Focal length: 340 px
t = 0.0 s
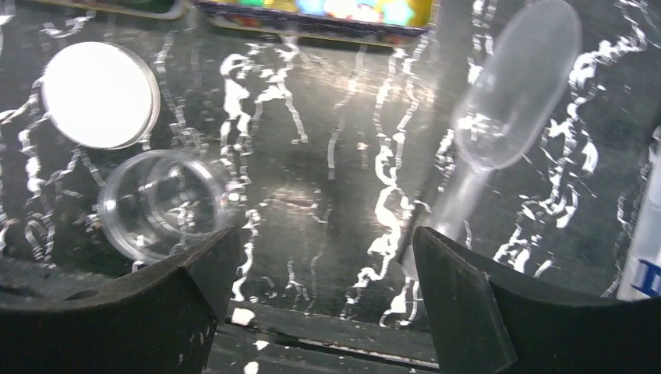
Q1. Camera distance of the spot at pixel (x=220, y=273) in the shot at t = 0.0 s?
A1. 12.6 centimeters

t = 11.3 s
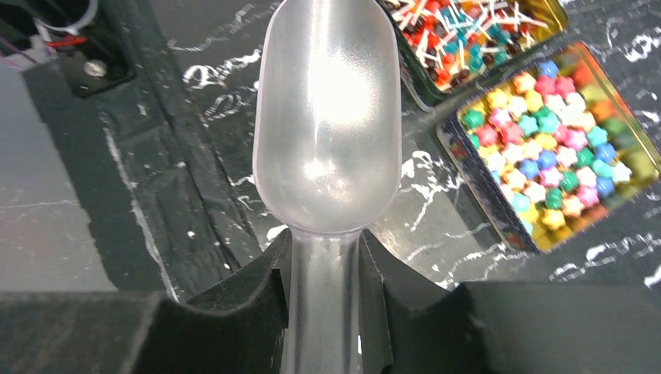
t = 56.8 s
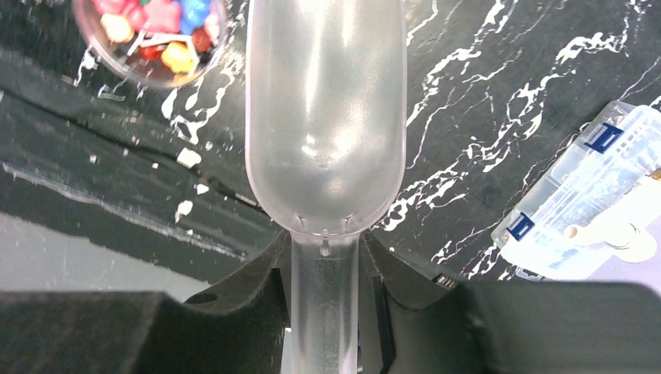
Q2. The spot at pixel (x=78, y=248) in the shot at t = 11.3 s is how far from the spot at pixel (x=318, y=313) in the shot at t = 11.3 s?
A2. 35.7 centimeters

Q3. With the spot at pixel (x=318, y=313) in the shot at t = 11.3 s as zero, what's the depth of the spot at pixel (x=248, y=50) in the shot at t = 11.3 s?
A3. 27.7 centimeters

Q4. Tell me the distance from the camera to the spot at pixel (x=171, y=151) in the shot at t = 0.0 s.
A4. 28.5 centimeters

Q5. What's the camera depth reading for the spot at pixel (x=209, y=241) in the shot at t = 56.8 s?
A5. 37.0 centimeters

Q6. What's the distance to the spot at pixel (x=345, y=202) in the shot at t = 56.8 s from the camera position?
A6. 12.1 centimeters

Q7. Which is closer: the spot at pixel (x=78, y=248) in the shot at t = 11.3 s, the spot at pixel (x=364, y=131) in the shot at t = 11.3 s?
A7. The spot at pixel (x=364, y=131) in the shot at t = 11.3 s

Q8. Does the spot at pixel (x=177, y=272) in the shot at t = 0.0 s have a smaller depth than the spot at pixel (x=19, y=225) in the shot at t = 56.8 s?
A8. Yep

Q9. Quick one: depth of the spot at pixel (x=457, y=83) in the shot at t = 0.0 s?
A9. 28.0 centimeters

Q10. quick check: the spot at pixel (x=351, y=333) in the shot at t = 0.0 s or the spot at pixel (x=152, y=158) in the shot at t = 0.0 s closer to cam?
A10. The spot at pixel (x=152, y=158) in the shot at t = 0.0 s

